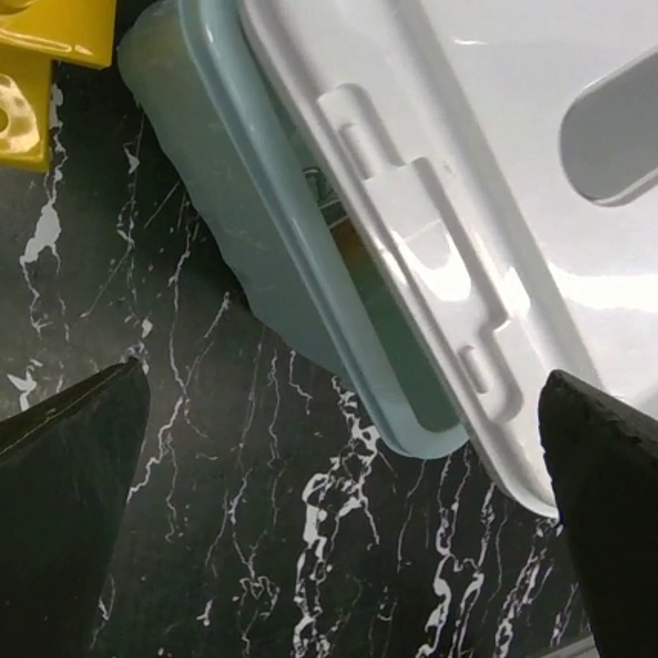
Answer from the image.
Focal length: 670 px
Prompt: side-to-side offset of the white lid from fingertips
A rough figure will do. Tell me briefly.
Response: My estimate is 0.08 m right.

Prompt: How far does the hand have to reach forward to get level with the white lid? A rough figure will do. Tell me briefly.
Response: Estimated 0.09 m.

